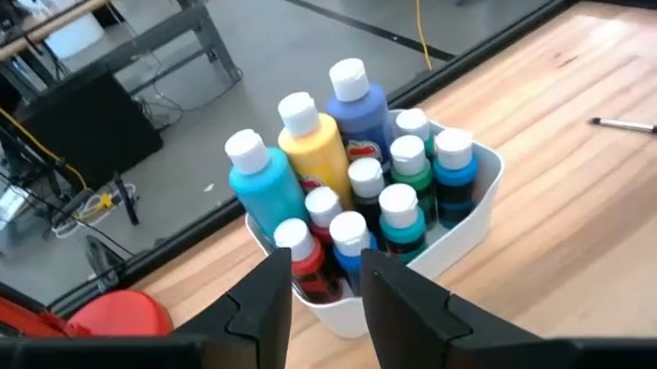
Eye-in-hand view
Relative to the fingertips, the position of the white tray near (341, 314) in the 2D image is lower.
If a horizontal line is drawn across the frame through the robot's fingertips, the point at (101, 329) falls below it.
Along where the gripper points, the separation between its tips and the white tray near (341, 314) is 13.3 cm.
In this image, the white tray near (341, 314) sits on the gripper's right.
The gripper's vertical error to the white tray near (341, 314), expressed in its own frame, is 11.6 cm down.
